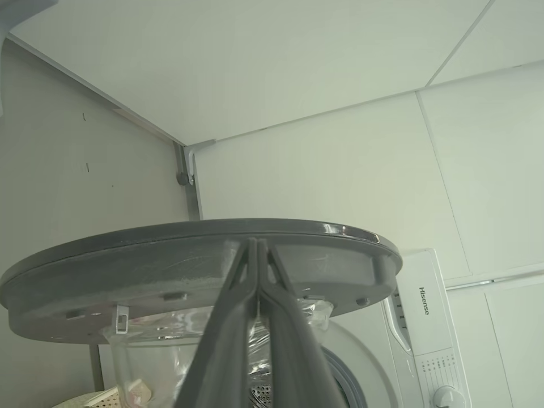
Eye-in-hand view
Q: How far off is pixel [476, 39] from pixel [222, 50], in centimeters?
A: 77.8 cm
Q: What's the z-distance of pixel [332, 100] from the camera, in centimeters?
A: 110.5 cm
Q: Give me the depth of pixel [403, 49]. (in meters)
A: 0.875 m
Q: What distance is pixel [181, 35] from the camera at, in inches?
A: 25.6 in
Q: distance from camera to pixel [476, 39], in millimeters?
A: 886 mm
